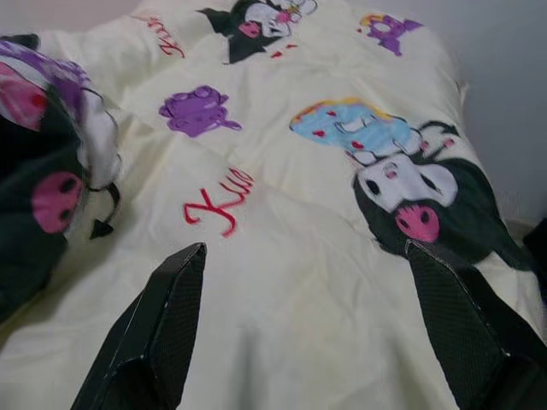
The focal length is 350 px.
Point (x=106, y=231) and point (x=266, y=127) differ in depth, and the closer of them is point (x=106, y=231).
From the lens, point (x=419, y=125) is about 403 millimeters away.
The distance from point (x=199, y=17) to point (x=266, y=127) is 362 millimeters.
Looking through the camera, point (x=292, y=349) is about 181 millimeters away.
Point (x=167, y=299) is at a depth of 79 millimeters.
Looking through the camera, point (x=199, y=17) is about 644 millimeters away.
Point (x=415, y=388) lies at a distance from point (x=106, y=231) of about 226 millimeters.
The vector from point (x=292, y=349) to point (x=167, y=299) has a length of 122 millimeters.
